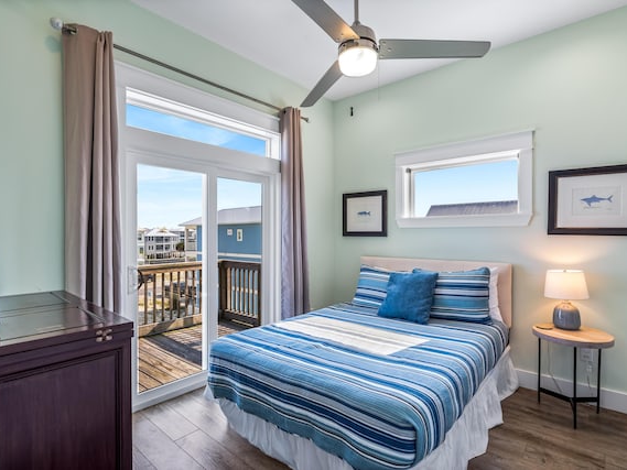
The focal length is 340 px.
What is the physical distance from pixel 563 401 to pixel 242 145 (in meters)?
3.62

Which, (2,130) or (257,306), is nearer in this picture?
(2,130)

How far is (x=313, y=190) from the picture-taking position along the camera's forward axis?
4065mm

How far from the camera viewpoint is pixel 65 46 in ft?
7.33

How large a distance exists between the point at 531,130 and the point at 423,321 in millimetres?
1895

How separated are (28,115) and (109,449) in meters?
2.01

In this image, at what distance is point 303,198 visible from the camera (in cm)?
371

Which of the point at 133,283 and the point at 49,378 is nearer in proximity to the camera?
the point at 49,378

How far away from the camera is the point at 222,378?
7.31ft

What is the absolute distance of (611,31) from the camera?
2.53m

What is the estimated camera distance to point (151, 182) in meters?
2.78

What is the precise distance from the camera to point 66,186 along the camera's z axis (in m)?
2.24

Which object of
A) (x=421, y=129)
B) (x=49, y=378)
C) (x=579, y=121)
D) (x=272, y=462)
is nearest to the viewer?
(x=49, y=378)

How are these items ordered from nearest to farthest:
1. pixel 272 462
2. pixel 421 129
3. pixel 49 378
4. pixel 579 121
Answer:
pixel 49 378 < pixel 272 462 < pixel 579 121 < pixel 421 129

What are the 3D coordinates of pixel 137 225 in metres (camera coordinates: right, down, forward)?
(-1.37, -0.08, 2.70)

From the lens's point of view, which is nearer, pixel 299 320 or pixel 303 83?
pixel 299 320

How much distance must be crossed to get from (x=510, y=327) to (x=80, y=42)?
3.96m

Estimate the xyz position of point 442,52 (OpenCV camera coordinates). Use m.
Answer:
(0.76, -1.08, 1.98)

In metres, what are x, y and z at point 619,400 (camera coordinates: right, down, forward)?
(2.34, 1.26, 2.51)

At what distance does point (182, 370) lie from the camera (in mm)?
3019

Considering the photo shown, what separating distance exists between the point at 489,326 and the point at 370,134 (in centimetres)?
242

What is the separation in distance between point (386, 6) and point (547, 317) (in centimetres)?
284

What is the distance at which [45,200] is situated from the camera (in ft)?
7.26
